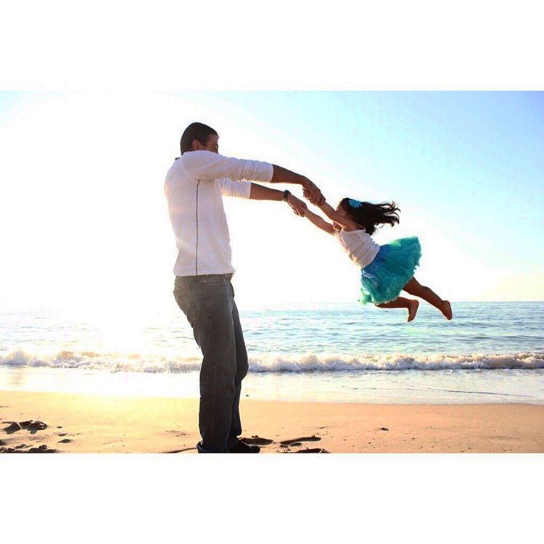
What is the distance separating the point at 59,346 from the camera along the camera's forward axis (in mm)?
8219

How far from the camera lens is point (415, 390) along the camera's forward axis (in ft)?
17.1

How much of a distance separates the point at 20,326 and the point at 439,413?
8050 mm

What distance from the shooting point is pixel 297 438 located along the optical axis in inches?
126

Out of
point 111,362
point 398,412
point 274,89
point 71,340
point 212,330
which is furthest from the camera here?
point 71,340

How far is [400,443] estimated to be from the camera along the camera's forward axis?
3154 mm

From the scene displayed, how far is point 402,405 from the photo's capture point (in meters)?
4.45

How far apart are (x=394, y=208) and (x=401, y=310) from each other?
904 centimetres

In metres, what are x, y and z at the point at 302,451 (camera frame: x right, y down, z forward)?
(0.15, 0.89, 2.94)

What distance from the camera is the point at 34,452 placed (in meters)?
2.81

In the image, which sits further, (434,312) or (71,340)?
(434,312)

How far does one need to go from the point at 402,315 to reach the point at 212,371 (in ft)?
29.4

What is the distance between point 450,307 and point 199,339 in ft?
4.50

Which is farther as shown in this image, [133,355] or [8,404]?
[133,355]

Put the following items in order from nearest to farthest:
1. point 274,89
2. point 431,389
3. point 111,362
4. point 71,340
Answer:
point 274,89, point 431,389, point 111,362, point 71,340

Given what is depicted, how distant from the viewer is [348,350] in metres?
8.13

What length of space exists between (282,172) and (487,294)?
15.1ft

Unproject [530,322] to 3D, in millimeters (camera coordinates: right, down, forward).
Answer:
(4314, 841, 9930)

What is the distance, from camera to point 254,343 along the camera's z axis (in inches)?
338

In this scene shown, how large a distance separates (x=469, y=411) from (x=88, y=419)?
2.54 m

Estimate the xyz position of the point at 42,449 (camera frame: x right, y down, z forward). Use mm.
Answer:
(-1118, 864, 2898)

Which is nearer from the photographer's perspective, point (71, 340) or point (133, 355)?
point (133, 355)

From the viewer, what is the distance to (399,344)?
8.27 meters
